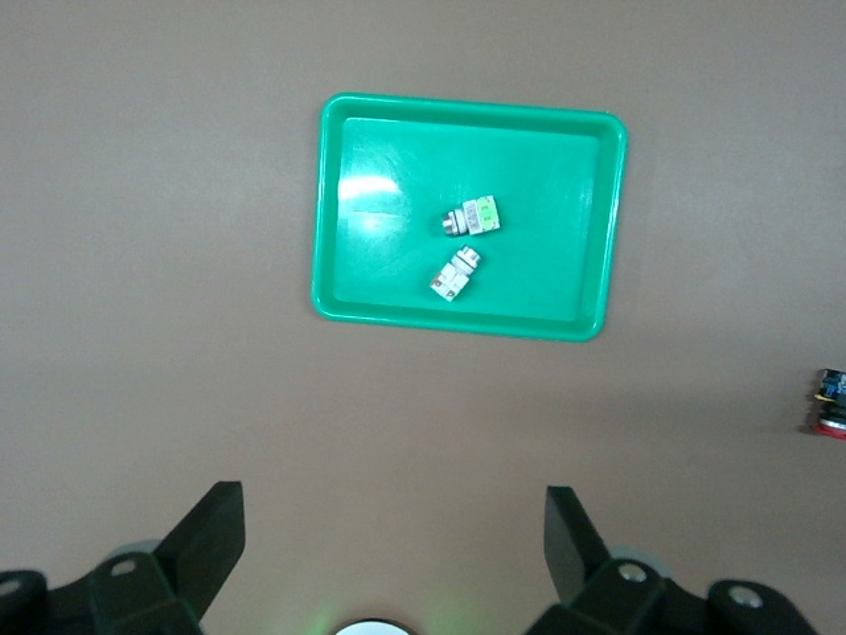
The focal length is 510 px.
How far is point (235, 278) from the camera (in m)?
0.615
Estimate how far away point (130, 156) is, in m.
0.597
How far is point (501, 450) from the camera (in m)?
0.637
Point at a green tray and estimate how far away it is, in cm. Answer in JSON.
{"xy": [403, 159], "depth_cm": 58.9}
